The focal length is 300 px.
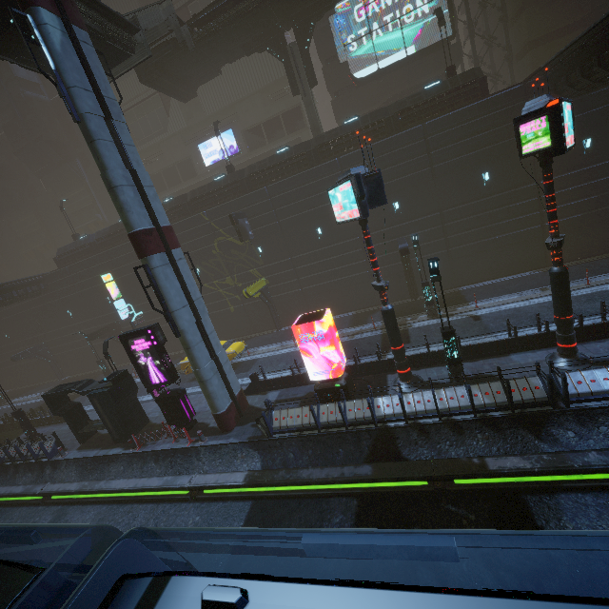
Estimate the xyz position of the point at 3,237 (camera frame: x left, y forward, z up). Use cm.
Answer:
(5211, 5269, 1161)

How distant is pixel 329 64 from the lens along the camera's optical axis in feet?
97.2

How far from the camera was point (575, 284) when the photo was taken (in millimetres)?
18000

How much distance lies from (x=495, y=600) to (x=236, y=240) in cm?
2643

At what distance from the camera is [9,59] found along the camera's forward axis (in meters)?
15.0

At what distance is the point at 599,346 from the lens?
40.4 ft

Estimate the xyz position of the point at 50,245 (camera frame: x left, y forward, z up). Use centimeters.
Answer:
(4174, 5012, 979)

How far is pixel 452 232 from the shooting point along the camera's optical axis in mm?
22281

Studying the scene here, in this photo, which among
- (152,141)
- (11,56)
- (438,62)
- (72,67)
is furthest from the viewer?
(152,141)

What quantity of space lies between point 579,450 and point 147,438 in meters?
19.1

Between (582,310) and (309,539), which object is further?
(582,310)

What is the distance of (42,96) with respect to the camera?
136 ft

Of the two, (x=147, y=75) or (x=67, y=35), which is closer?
(x=67, y=35)

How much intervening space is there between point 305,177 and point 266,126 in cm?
1876

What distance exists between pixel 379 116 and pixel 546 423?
20.9m

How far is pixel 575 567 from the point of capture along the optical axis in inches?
283

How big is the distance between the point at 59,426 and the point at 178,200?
806 inches

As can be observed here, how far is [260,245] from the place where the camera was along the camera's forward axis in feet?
86.5

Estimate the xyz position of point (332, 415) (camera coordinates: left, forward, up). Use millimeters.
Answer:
(-1200, 13016, -4739)

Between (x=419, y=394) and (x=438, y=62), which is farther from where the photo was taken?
(x=438, y=62)

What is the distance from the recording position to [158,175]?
42.6 metres

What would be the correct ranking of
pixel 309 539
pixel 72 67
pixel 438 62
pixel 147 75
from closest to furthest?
1. pixel 309 539
2. pixel 72 67
3. pixel 147 75
4. pixel 438 62

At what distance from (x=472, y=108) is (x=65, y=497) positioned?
108ft
